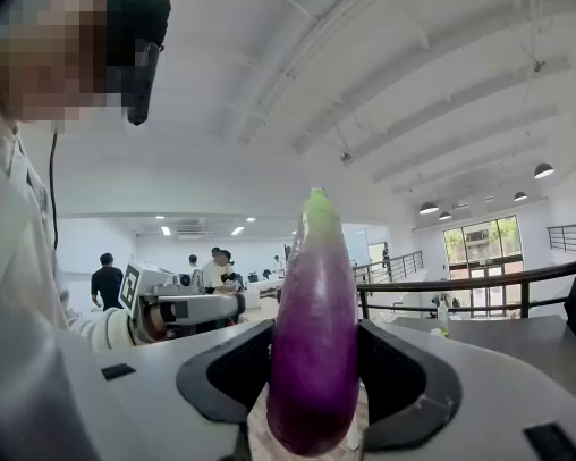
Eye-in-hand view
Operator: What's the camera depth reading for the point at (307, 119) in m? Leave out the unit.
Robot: 2.73
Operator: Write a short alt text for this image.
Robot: A robotic-style gripper holds up a purple eggplant in a bright, white-ceilinged workspace with people in the background.
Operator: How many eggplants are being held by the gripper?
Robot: One
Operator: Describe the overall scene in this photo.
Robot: A gripper with dark jaws holds a shiny purple vegetable with a pale green top upright in front of the camera. Behind it is a bright indoor space with a white beamed ceiling, dark railings and large windows. A person with a pixelated face is close by on the left, and other people stand in the background.
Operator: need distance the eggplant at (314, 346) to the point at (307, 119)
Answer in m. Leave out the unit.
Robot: 3.33
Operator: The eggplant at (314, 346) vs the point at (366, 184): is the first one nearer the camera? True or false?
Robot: true
